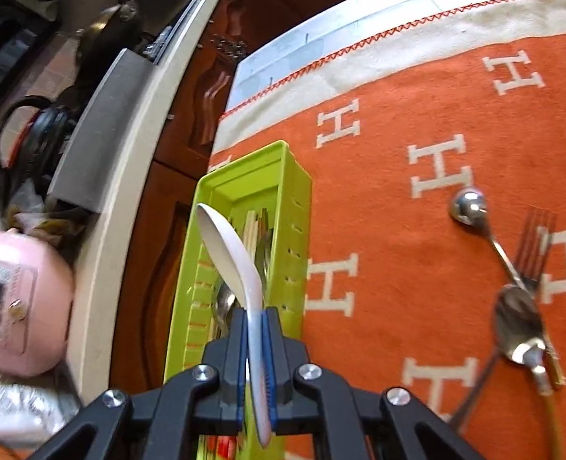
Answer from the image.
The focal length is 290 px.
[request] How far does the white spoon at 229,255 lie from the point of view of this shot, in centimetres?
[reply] 13.4 centimetres
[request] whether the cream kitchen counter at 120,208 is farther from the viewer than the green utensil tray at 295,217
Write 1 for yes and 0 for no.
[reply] 1
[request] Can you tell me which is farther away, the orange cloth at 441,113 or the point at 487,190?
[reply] The orange cloth at 441,113
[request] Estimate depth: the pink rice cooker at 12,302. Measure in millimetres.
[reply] 250 millimetres
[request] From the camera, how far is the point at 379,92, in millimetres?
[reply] 233 millimetres
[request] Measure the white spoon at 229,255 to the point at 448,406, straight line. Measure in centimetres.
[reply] 15.2 centimetres
